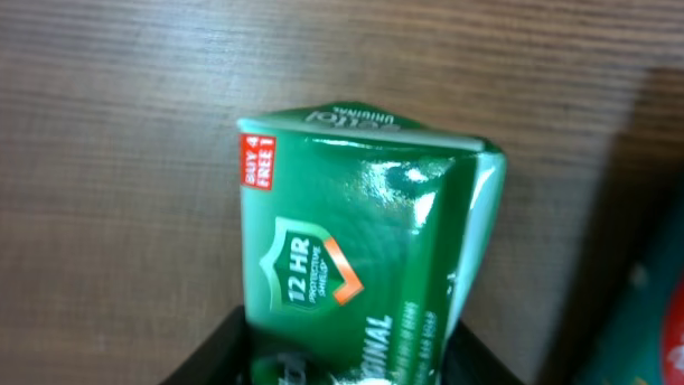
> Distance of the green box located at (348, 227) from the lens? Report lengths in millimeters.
67 mm
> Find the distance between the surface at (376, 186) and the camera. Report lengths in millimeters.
64 mm
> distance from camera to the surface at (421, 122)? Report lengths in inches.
4.1 in
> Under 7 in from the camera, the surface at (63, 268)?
yes
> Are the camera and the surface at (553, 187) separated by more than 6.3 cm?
yes
